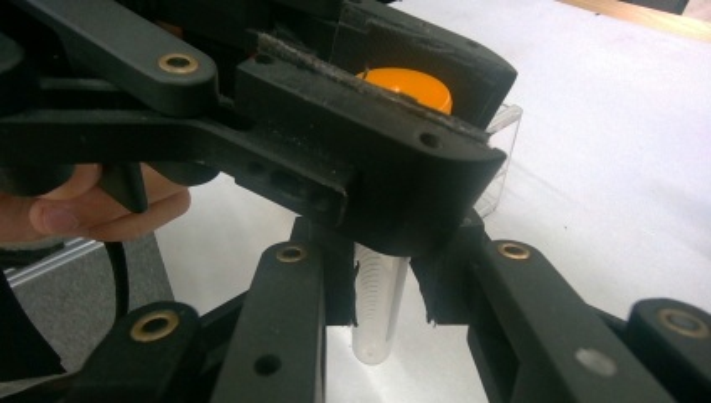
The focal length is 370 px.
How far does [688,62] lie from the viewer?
1.046ft

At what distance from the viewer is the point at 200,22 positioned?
0.325 feet

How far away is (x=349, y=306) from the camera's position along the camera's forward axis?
0.277 feet

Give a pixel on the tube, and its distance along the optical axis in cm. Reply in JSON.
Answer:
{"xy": [381, 309], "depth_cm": 10.1}

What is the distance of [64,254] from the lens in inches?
47.34

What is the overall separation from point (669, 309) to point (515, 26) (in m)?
0.423

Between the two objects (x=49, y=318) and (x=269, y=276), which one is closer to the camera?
(x=269, y=276)

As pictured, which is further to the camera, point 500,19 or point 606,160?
point 500,19

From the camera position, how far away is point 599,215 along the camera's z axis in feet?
0.714

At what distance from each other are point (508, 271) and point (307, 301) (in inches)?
1.49

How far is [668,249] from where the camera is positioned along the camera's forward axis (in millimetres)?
198

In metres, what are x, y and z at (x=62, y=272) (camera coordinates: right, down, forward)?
(-0.926, 0.227, 1.147)

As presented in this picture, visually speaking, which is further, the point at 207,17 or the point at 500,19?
the point at 500,19

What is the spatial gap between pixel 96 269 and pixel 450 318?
1.363 meters

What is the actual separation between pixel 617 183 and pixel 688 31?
29.7 centimetres

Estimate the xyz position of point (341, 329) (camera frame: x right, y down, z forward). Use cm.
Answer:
(-0.7, 6.5, 18.6)

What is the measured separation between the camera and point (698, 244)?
19.8 cm

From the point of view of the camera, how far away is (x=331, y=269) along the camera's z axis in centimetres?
8.0
